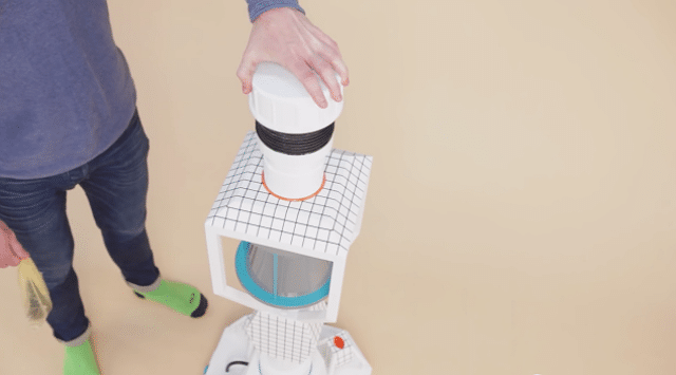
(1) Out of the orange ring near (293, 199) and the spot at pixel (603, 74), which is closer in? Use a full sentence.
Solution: From the camera's viewpoint, the closer of the orange ring near (293, 199) and the spot at pixel (603, 74) is the orange ring near (293, 199).
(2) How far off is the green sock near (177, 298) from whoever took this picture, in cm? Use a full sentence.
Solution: Measured from the camera, the green sock near (177, 298) is 270.1cm away.
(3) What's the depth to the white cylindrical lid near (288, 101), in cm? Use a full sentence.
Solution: Relative to the camera, the white cylindrical lid near (288, 101) sits at a depth of 140.1cm.
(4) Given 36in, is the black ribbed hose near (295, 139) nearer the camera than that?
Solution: No
